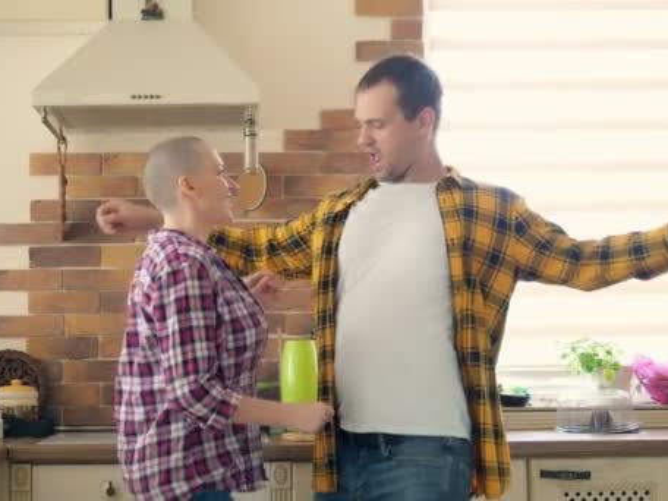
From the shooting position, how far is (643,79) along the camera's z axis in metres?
3.74

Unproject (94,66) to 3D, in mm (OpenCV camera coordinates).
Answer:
(-630, -484, 3017)

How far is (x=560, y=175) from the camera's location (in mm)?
3715

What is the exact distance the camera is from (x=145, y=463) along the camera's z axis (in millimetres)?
1973

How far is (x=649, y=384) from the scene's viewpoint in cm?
345

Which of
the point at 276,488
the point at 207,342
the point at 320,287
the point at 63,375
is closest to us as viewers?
the point at 207,342

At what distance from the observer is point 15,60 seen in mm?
3464

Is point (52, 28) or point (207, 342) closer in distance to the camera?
point (207, 342)

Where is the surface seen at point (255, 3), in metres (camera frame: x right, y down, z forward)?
(-0.24, -0.76, 3.53)

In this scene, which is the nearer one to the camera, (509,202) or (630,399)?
(509,202)

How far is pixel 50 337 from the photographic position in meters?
3.41

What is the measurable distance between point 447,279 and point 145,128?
1.43 meters

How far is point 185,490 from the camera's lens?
77.5 inches

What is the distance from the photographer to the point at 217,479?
2.00m

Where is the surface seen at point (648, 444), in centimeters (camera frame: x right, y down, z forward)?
(79, 49, 293)

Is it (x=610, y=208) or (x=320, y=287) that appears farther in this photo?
(x=610, y=208)

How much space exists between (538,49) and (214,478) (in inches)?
86.6

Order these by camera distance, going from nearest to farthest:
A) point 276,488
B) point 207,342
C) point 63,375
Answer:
1. point 207,342
2. point 276,488
3. point 63,375

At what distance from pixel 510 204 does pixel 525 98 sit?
140 centimetres

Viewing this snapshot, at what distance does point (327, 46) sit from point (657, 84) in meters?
1.08

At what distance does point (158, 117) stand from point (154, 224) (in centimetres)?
88

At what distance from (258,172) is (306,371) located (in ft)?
2.32

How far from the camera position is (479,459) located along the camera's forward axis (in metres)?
2.31
